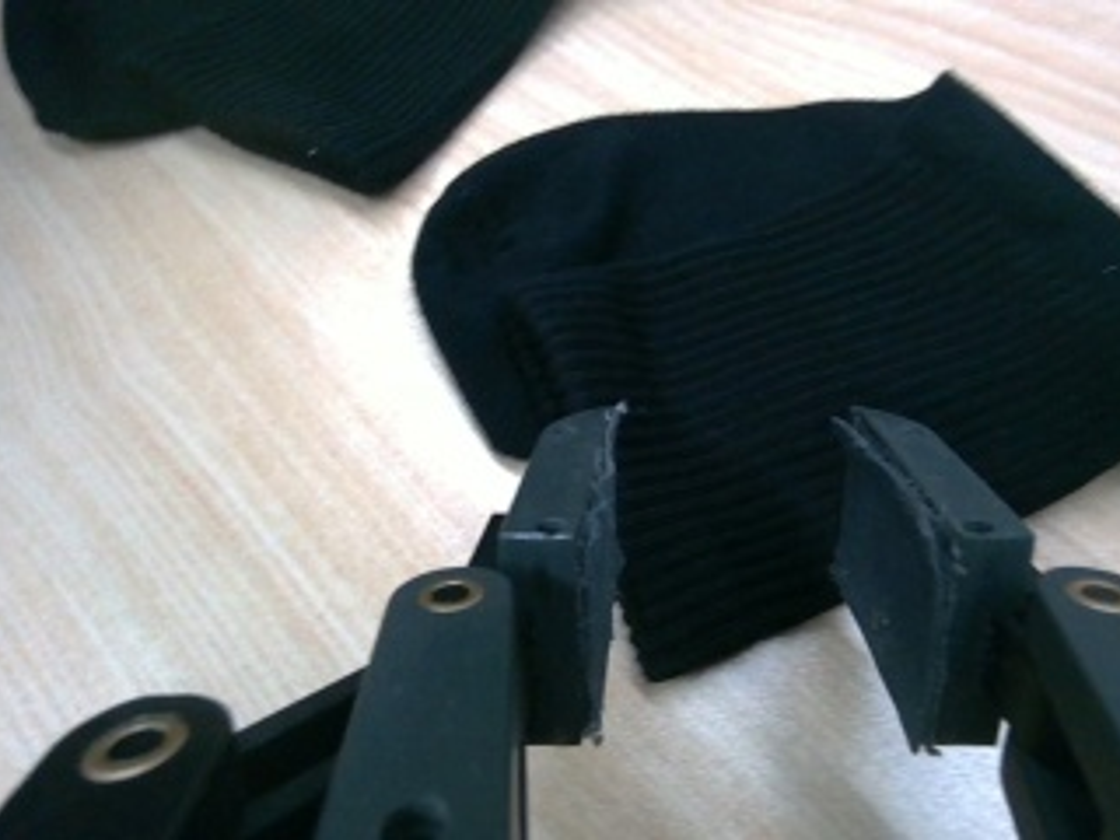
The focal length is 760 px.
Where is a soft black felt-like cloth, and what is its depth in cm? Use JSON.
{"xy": [337, 85], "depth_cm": 18.3}
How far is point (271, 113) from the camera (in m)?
0.18
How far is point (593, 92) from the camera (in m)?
0.18
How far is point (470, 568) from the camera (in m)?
0.07
